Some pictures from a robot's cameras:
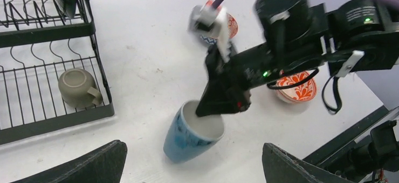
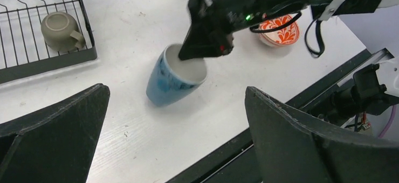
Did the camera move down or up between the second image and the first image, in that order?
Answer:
Up
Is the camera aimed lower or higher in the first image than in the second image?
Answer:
Higher
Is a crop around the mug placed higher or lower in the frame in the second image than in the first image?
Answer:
Higher
